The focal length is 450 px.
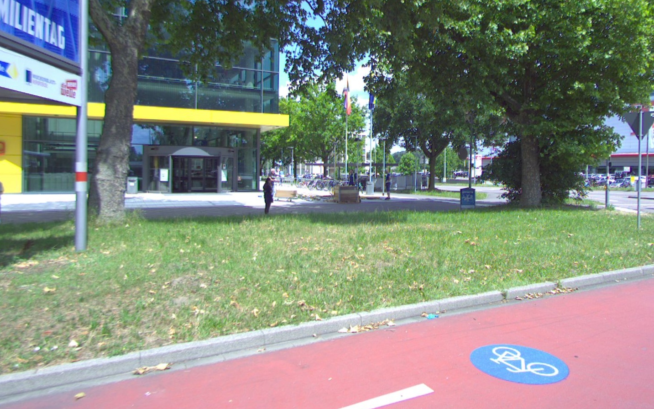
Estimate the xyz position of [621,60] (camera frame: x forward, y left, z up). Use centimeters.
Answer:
(1404, -965, 452)

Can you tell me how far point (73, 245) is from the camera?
25.4ft

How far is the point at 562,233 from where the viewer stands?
30.4 ft

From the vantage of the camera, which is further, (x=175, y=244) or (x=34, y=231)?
(x=34, y=231)

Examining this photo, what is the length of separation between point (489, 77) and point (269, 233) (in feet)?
34.2

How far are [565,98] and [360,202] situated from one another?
1170 centimetres

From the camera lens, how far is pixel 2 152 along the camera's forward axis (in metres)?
26.1

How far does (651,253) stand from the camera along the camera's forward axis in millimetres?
7509

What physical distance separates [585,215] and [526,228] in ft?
16.4

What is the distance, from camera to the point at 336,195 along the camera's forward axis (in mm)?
25748

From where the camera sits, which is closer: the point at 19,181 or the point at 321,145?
the point at 19,181

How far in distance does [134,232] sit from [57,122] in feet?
71.9

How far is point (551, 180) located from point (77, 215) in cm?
1590

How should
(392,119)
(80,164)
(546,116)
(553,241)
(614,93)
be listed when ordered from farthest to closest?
(392,119) > (546,116) > (614,93) > (553,241) > (80,164)

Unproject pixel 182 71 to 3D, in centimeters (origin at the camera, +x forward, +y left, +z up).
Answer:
(1690, 537, 477)

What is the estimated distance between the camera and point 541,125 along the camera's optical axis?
1560 centimetres

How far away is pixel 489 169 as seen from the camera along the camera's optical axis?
1956 centimetres

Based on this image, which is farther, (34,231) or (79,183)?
(34,231)

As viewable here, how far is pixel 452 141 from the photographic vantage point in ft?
132

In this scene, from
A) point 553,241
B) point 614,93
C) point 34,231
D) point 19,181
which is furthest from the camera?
point 19,181

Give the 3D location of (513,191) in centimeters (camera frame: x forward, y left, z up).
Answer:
(1832, -774, 51)

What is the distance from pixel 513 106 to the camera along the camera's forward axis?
19.1 metres

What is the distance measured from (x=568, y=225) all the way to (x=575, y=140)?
674 centimetres
